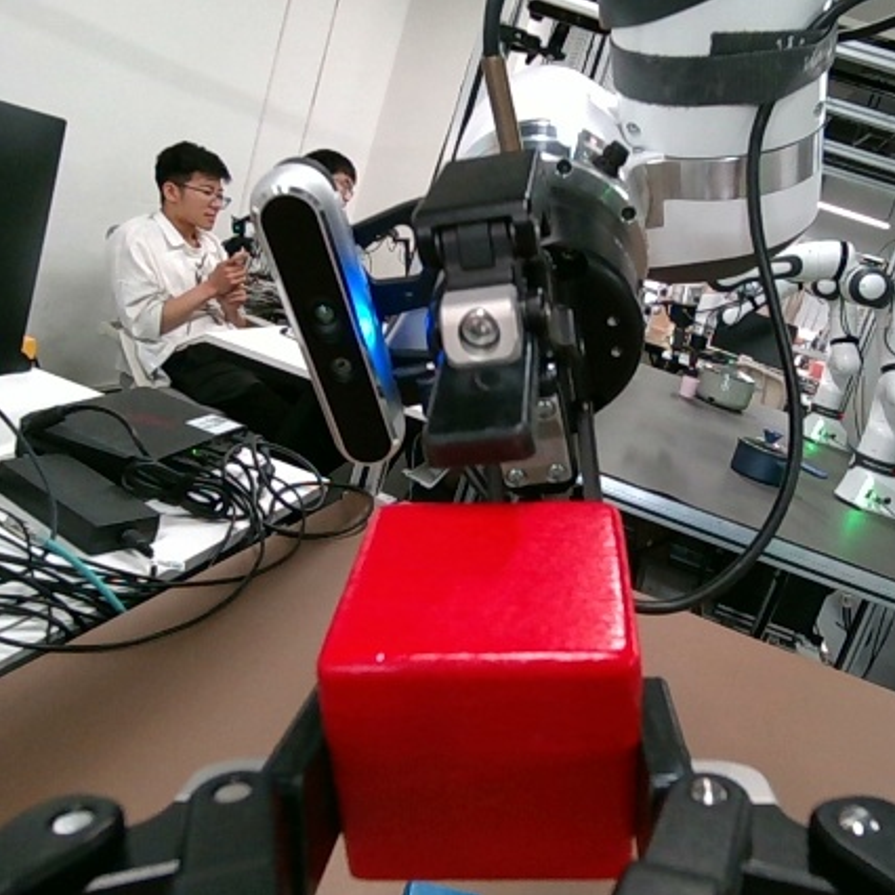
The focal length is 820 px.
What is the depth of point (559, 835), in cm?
13.0
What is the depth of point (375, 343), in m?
0.27
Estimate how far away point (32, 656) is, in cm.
67.6
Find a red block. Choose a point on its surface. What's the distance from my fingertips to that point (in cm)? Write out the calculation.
Where the fingertips would meet: at (491, 718), depth ≈ 16.4 cm
Red block: at (482, 675), depth ≈ 11.9 cm
Ahead = object depth - fingertip depth = 11.9 - 16.4 = -4.5 cm
Right of the fingertips ≈ 0.2 cm
Down from the fingertips ≈ -2.4 cm
Straight-line distance = √(ahead² + right² + down²) = √((-4.5)² + 0.2² + (-2.4)²) = 5.1 cm
